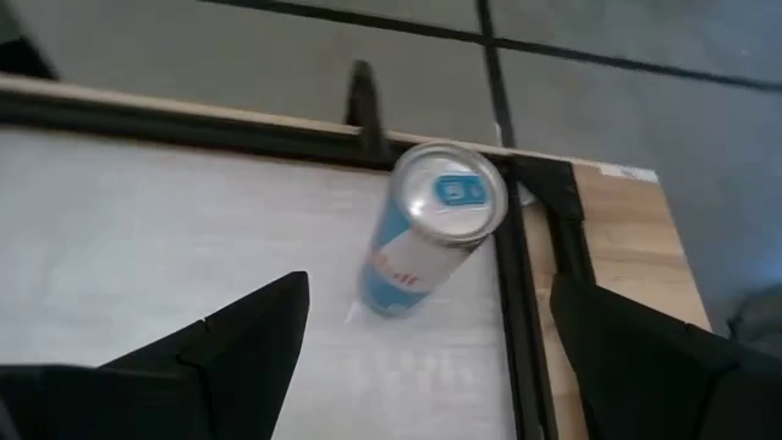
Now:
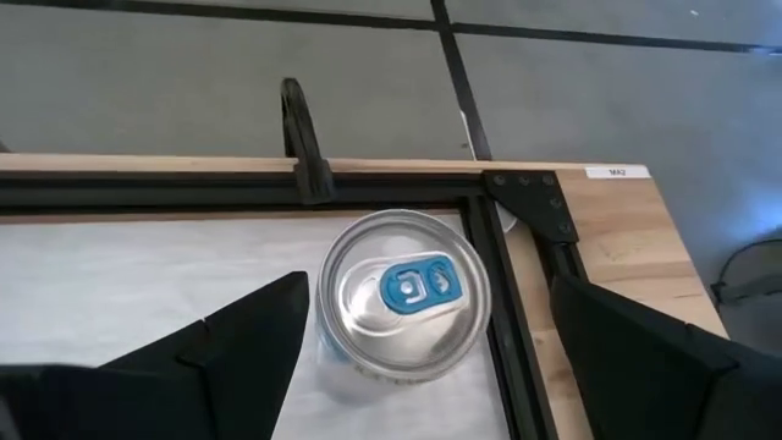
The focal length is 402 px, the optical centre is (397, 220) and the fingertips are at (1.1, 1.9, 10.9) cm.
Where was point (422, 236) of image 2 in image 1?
[462, 163]
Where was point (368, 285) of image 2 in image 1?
[422, 187]
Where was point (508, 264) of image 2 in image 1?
[522, 230]
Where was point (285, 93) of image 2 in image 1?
[359, 72]
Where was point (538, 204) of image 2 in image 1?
[554, 187]
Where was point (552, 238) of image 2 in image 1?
[563, 215]
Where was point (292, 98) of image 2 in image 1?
[365, 78]
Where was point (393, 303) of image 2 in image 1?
[440, 197]
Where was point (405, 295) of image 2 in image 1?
[448, 194]
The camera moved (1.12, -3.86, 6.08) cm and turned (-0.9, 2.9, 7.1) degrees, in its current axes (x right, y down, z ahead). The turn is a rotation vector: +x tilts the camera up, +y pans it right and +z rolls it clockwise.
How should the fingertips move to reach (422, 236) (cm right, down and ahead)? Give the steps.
Match in image 1: (462, 163)
Lens distortion: small
Without the rotation = (462, 163) rotated by (0.9, -2.9, -7.1) degrees = (434, 151)
Disparity in y = 151 - 236 = -85 px
Pixels from centre = 151 - 220 = -69 px
Depth = (focal length * move down - pixels from centre * move ahead) / disparity = (402 * (-3.86) - (-69) * 6.08) / (-85) = (-1551.72 - (-419.52)) / (-85) = -1132.2 / (-85) = 13.3 cm
Right of the camera = (x - centre x) * depth / focal length = (422 - 397) * 13.3 / 402 = 0.8 cm
Down from the camera = (y - centre y) * depth / focal length = (236 - 220) * 13.3 / 402 = 0.5 cm
Offset = (right, down, depth) - fingertips = (0.8, 0.5, 13.3) - (1.1, 1.9, 10.9) = (-0.3, -1.4, 2.4) cm
Between the fingers? no
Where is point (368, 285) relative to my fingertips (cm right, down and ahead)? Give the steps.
Match in image 1: (422, 187)
Lens distortion: small
Without the rotation = (422, 187) rotated by (0.9, -2.9, -7.1) degrees = (397, 179)
Disparity in y = 179 - 285 = -106 px
Pixels from centre = 179 - 220 = -41 px
Depth = (focal length * move down - pixels from centre * move ahead) / disparity = (402 * (-3.86) - (-41) * 6.08) / (-106) = (-1551.72 - (-249.28)) / (-106) = -1302.44 / (-106) = 12.3 cm
Right of the camera = (x - centre x) * depth / focal length = (368 - 397) * 12.3 / 402 = -0.9 cm
Down from the camera = (y - centre y) * depth / focal length = (285 - 220) * 12.3 / 402 = 2.0 cm
Offset = (right, down, depth) - fingertips = (-0.9, 2.0, 12.3) - (1.1, 1.9, 10.9) = (-2.0, 0.1, 1.4) cm
Between the fingers? maybe
